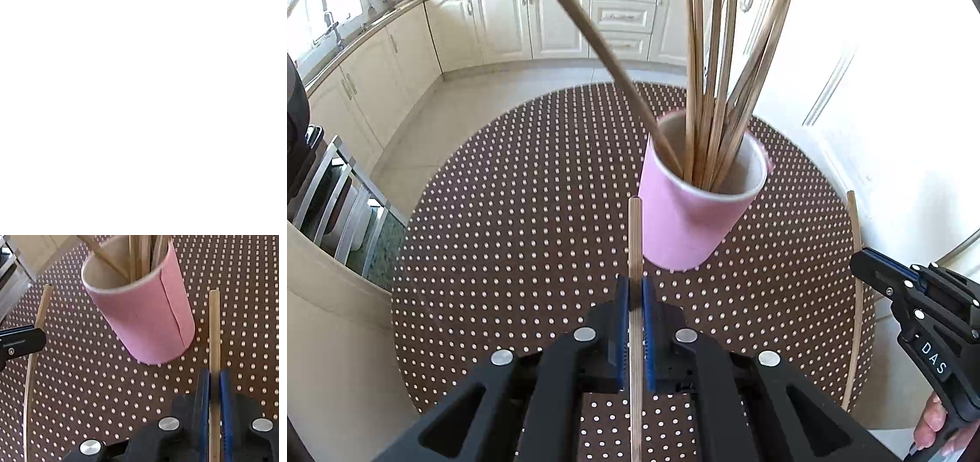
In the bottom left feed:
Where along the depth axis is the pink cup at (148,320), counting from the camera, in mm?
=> 231 mm
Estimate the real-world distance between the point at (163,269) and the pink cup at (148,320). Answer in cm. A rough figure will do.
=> 5 cm
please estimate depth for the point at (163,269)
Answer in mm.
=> 205 mm
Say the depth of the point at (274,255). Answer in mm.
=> 293 mm
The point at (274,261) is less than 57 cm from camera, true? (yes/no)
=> yes
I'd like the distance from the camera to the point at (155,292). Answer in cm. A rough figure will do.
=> 21 cm
